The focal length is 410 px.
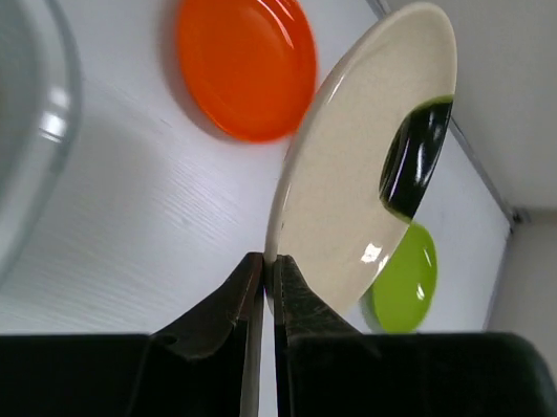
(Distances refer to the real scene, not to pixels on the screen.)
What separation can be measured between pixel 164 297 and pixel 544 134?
57.6 centimetres

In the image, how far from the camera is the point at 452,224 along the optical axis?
0.640 meters

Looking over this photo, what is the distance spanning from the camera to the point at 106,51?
0.941ft

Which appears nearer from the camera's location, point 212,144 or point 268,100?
point 212,144

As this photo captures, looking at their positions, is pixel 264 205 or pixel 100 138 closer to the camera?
pixel 100 138

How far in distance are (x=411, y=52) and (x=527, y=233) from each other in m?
0.832

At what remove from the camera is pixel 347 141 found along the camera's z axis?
15.9cm

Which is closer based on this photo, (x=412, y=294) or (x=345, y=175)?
(x=345, y=175)

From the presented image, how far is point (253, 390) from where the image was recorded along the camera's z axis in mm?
100

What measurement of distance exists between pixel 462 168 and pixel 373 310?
0.991 ft

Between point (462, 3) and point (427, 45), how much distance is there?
0.371m

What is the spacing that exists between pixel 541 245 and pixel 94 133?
0.849 meters

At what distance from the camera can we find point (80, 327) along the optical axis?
0.284m

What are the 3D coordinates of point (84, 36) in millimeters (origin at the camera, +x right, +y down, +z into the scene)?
(-130, -115, 277)

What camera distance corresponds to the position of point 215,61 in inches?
13.24

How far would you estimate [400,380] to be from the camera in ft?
0.102

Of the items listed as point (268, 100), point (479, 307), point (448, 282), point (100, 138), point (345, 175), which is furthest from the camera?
point (479, 307)

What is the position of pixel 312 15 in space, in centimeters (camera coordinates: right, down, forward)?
(3.4, -19.5, 41.6)

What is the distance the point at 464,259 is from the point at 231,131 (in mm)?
503

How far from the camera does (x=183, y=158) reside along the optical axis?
329 mm

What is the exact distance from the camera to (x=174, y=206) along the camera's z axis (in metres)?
0.326

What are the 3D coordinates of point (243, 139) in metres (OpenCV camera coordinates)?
(-0.030, -0.059, 0.357)

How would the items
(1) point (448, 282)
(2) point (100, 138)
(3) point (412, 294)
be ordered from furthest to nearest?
(1) point (448, 282) > (3) point (412, 294) > (2) point (100, 138)
